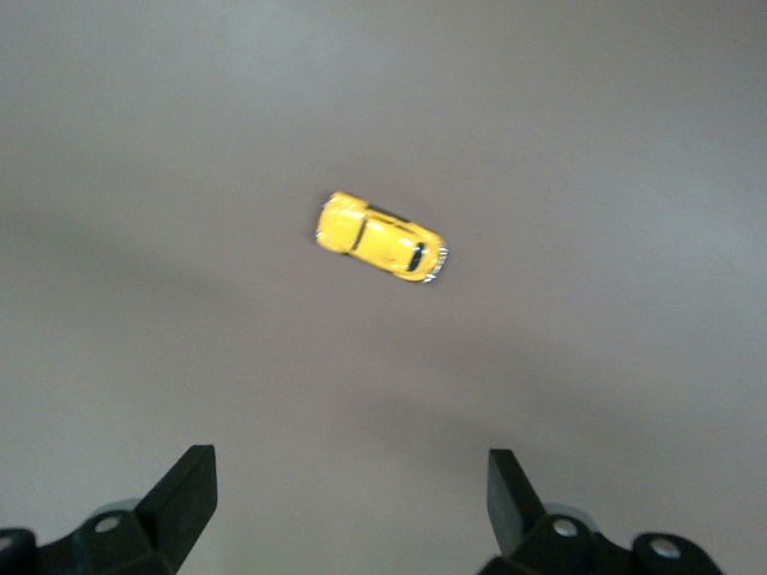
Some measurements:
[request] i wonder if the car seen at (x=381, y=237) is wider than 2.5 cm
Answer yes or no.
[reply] yes
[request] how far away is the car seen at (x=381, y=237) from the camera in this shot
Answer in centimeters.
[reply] 36.7 cm
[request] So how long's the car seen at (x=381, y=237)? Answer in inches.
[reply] 4.3 in
